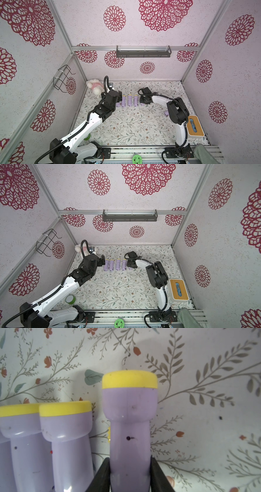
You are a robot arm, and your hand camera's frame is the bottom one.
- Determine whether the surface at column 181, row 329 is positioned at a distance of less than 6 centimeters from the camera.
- nope
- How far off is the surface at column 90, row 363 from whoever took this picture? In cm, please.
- Looks like 12.0 centimeters.
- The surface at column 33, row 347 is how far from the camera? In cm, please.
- The camera is 14.6 centimeters from the surface at column 33, row 347.
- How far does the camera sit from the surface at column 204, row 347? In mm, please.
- The surface at column 204, row 347 sits about 87 millimeters away.
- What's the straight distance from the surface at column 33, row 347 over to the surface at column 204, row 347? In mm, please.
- ~224 millimeters
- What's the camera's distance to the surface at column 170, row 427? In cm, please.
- That's 9.9 centimeters.
